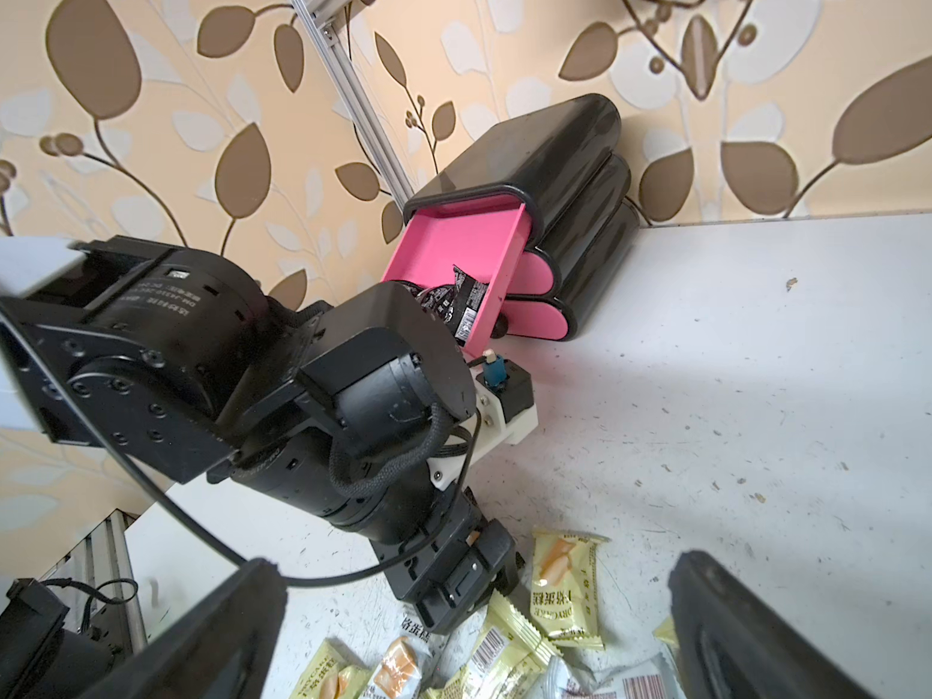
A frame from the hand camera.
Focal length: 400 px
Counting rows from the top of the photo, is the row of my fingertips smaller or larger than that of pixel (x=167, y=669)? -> Smaller.
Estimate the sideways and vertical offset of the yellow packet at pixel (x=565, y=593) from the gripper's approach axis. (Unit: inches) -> 2.5 inches to the right; 6.4 inches down.
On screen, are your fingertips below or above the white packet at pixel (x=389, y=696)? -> Above.
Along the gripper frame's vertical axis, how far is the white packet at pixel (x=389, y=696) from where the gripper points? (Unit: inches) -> 8.4 inches down.
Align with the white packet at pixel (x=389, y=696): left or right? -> Left.
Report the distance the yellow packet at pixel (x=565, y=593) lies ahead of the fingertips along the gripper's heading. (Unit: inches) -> 4.4 inches.
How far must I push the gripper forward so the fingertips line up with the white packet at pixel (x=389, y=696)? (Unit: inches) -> 3.1 inches.
